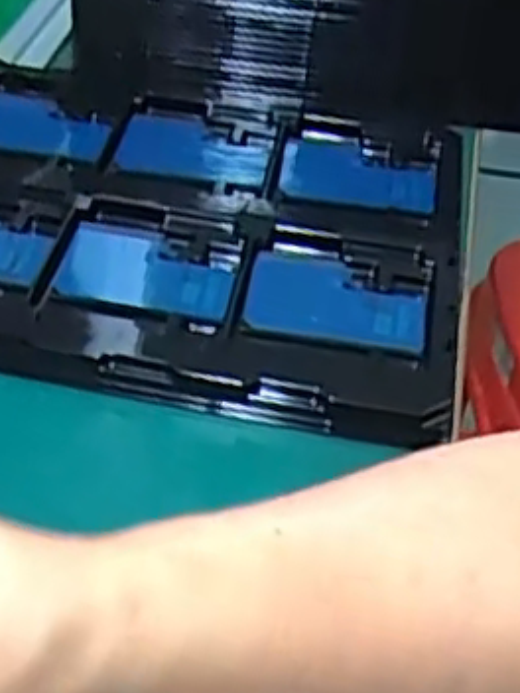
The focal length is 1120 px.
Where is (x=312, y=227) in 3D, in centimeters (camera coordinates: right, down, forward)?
(2.8, -6.6, 62.8)

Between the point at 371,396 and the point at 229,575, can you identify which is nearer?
the point at 229,575

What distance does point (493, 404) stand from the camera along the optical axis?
0.990 m

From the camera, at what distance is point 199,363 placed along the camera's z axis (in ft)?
1.694

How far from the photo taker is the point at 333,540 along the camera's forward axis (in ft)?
0.969

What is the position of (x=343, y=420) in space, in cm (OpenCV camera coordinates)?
(3.8, 3.4, 51.3)

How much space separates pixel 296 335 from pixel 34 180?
18.2 centimetres

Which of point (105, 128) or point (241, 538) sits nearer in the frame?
point (241, 538)

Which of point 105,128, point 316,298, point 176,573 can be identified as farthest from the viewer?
point 105,128

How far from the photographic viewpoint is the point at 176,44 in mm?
743

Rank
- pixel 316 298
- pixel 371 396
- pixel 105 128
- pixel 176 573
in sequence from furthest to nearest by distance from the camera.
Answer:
pixel 105 128
pixel 316 298
pixel 371 396
pixel 176 573

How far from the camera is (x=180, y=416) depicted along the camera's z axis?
52.3 cm

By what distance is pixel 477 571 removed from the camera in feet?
1.019

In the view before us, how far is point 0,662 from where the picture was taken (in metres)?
0.219

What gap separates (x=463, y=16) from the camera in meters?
0.706

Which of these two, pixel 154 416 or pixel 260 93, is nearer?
pixel 154 416

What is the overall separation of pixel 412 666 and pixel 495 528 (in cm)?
4.6

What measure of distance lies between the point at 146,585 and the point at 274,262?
368 millimetres

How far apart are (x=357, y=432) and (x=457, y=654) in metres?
0.214

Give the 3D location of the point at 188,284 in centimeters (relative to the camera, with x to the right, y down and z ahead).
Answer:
(-3.7, -3.2, 57.9)

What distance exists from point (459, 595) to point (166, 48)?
52.3 centimetres

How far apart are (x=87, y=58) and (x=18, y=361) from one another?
304 mm

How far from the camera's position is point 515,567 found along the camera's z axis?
12.40 inches
